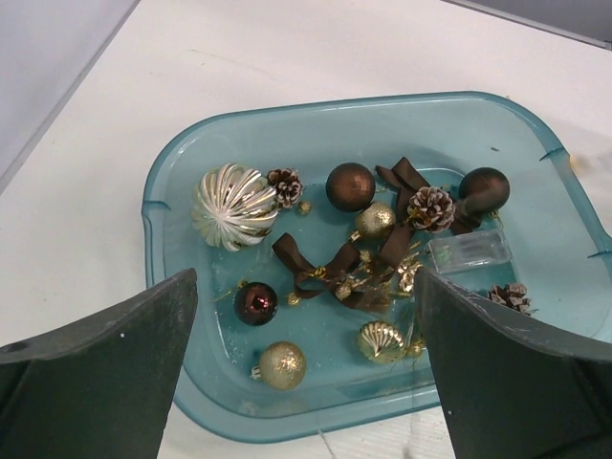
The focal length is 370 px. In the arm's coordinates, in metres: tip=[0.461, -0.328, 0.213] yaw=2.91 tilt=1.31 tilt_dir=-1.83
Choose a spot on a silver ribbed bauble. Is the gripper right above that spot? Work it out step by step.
Silver ribbed bauble: pixel (232, 206)
Going straight down, the gripper lands at: (291, 340)
Offset right in the image ≈ -0.050 m
Offset up in the image ≈ 0.094 m
Image right, in the arm's axes = (cos(yaw), sin(yaw)) = (cos(2.91), sin(2.91)) = (-0.973, 0.230)
Image up, in the arm's axes = (-sin(yaw), cos(yaw)) = (-0.230, -0.973)
Move = offset right · image right + offset up · image up = -0.050 · (-0.973, 0.230) + 0.094 · (-0.230, -0.973) = (0.027, -0.103) m
Target = tip + move = (0.461, -0.328) + (0.027, -0.103) = (0.488, -0.431) m
Distance to move = √(0.027² + (-0.103)²) = 0.106 m
Lined up (within 0.02 m)? 0.106 ≥ 0.02, so no
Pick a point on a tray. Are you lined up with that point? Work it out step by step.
Tray: pixel (287, 142)
Going straight down, the gripper lands at: (291, 340)
Offset right in the image ≈ -0.008 m
Offset up in the image ≈ 0.172 m
Image right, in the arm's axes = (cos(yaw), sin(yaw)) = (cos(2.91), sin(2.91)) = (-0.973, 0.230)
Image up, in the arm's axes = (-sin(yaw), cos(yaw)) = (-0.230, -0.973)
Move = offset right · image right + offset up · image up = -0.008 · (-0.973, 0.230) + 0.172 · (-0.230, -0.973) = (-0.032, -0.169) m
Target = tip + move = (0.461, -0.328) + (-0.032, -0.169) = (0.429, -0.497) m
Distance to move = √((-0.032)² + (-0.169)²) = 0.172 m
Lined up (within 0.02 m)? 0.172 ≥ 0.02, so no
